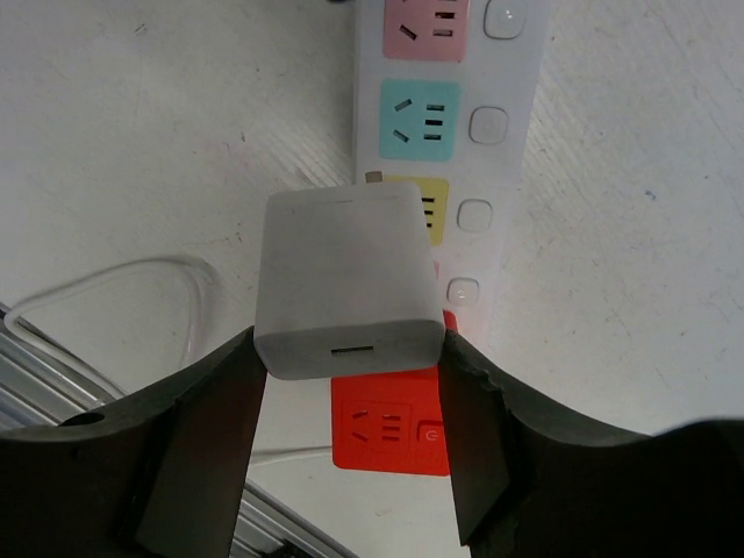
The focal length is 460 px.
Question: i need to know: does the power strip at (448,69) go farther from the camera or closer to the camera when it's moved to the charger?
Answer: closer

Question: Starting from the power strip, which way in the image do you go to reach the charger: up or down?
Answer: down

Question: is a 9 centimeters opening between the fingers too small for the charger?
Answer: no

